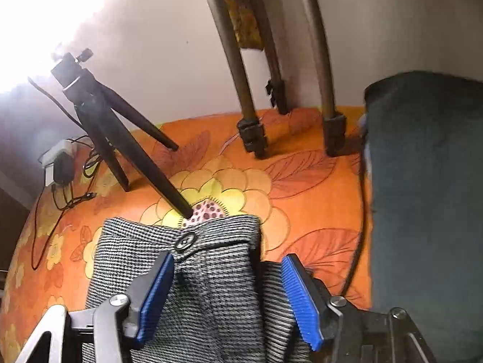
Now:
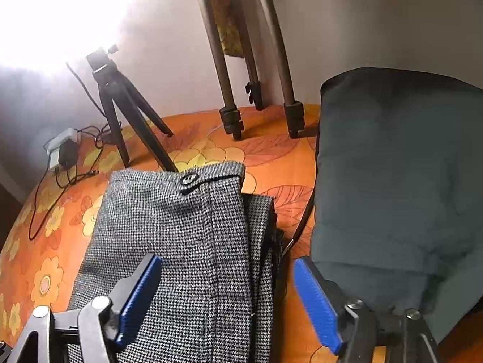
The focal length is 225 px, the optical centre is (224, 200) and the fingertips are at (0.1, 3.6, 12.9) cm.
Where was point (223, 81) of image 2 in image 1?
[239, 84]
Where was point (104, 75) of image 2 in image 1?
[78, 92]
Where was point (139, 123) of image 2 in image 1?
[129, 148]
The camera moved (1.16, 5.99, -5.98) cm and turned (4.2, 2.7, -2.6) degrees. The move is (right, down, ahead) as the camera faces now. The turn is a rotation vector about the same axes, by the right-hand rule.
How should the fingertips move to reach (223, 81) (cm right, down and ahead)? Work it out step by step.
Same point in image 1: (239, 84)
Lens distortion: too large to triangulate
Depth by eye ≈ 25.2 cm
Right of the camera ≈ -0.2 cm
Down from the camera ≈ -14.8 cm
From the fingertips = (right, down, depth) − fingertips = (-0.2, -14.8, 25.2) − (0.1, 3.6, 12.9) = (-0.3, -18.4, 12.3) cm
Is that point where the fingertips would close? no
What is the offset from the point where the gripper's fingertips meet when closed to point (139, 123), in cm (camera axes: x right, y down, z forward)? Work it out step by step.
Same point in image 1: (129, 148)
Lens distortion: too large to triangulate
Depth by eye ≈ 25.5 cm
Right of the camera ≈ -10.7 cm
Down from the camera ≈ -9.6 cm
From the fingertips = (right, down, depth) − fingertips = (-10.7, -9.6, 25.5) − (0.1, 3.6, 12.9) = (-10.8, -13.2, 12.6) cm
Is that point where the fingertips would close? no
